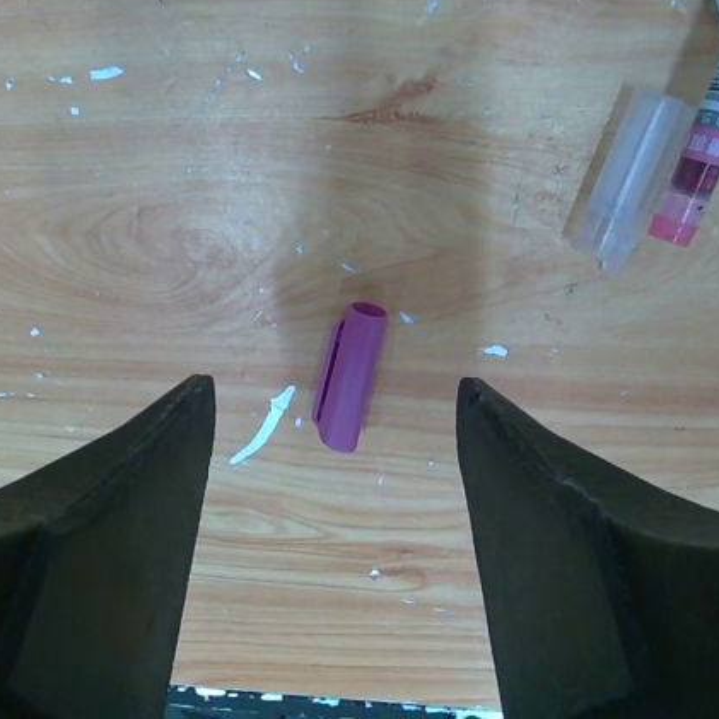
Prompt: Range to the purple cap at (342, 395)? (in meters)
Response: 0.181 m.

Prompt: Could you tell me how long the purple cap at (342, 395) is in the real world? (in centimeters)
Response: 4.2 cm.

